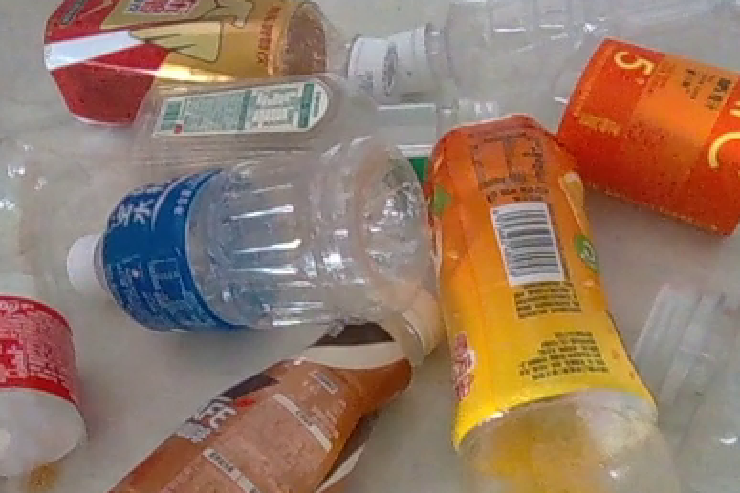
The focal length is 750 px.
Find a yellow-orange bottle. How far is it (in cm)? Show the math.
Position in the image: (570, 484)
Endpoints: (453, 442), (651, 399)
Apparent span = √((651 − 453)² + (442 − 399)²) = 203 px
Actual span ≈ 6.1 cm
Depth = focal length × actual span ÷ apparent span = 750 × 6.1 ÷ 203 = 22.5 cm
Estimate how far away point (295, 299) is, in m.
0.270
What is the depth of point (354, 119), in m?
0.320
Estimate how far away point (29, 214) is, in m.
0.398
